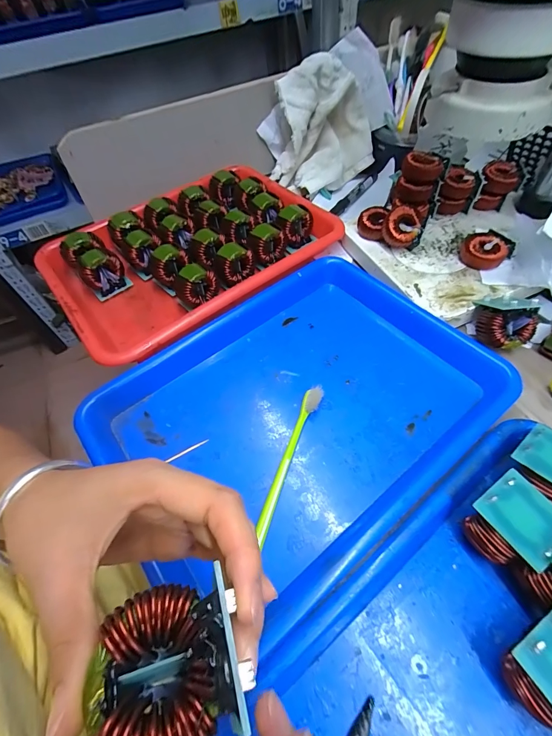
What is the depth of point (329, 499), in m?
0.297
